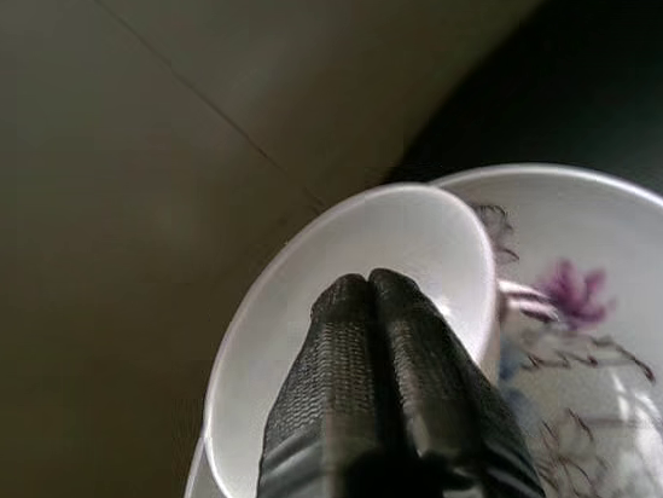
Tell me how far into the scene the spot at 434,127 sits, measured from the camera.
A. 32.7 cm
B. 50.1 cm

A. 32.7 cm

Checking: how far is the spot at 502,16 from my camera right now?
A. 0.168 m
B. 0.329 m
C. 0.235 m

B. 0.329 m

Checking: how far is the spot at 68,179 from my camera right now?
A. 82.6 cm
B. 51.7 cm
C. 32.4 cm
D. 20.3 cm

C. 32.4 cm

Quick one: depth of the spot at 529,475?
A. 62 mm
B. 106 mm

A. 62 mm

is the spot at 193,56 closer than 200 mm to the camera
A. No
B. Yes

A. No

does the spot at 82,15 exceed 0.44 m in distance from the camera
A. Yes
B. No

B. No

